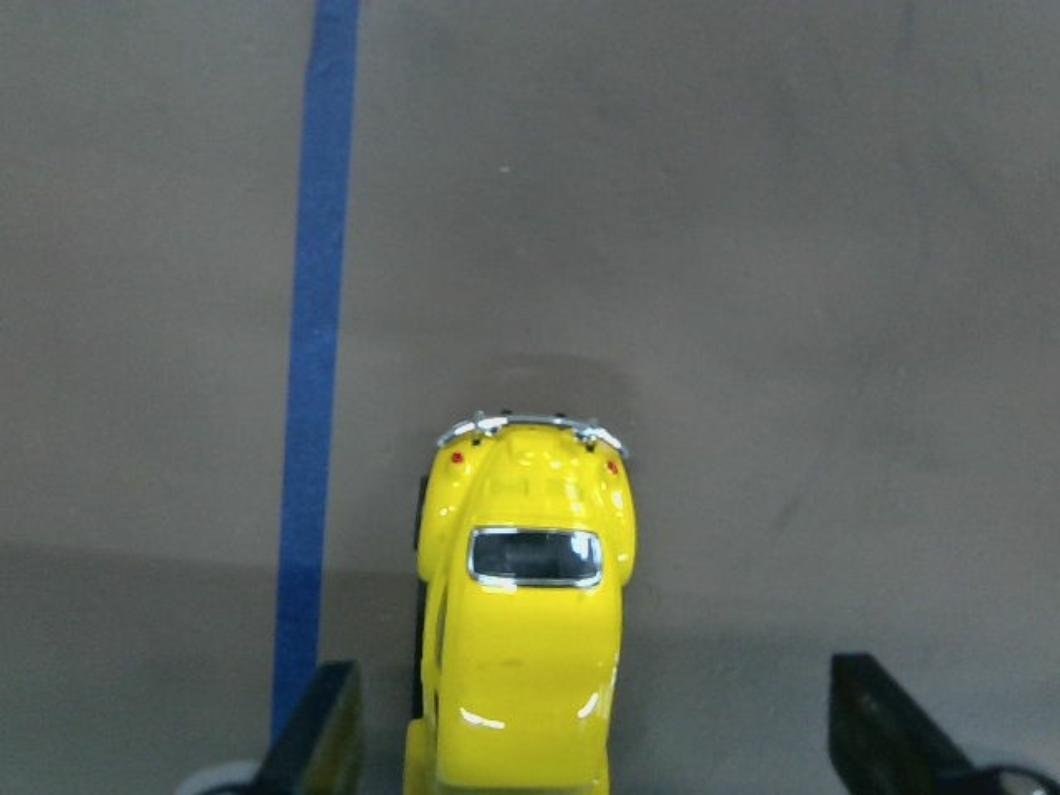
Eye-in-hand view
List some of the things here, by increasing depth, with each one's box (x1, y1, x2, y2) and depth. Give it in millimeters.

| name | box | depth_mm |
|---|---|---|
| yellow toy car | [404, 414, 636, 795] | 145 |
| blue tape strip | [272, 0, 359, 739] | 158 |

